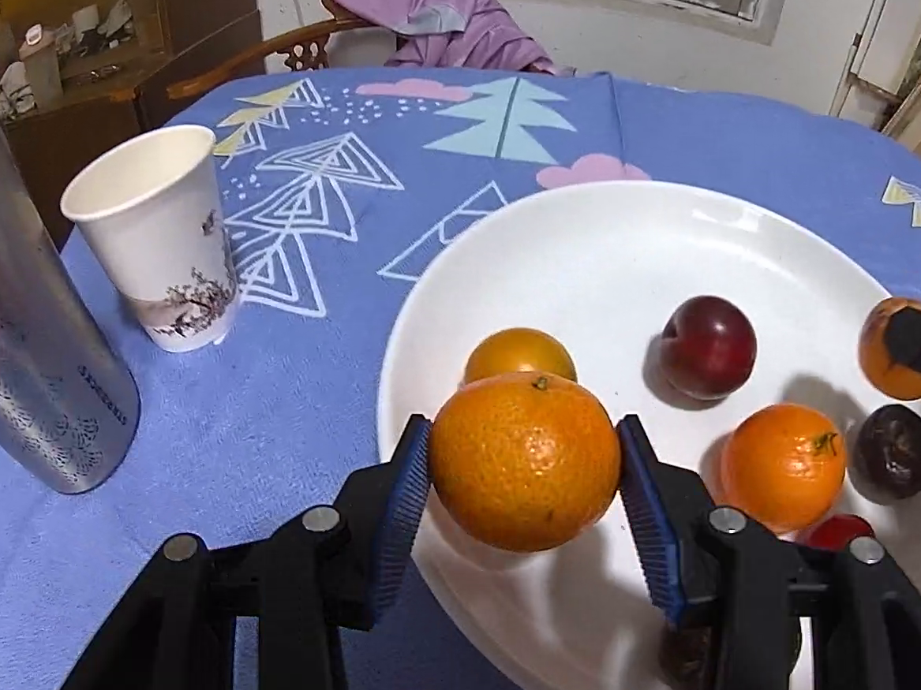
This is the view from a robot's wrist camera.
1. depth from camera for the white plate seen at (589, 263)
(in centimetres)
The white plate seen at (589, 263) sits about 22.9 cm away.
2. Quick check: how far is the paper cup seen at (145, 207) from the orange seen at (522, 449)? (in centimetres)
roughly 15.0 cm
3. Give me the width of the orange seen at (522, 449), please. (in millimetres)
43 mm wide.
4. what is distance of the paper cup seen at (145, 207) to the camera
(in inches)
It's roughly 5.1 in from the lens.
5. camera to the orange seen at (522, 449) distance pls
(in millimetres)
Maybe 96 mm.
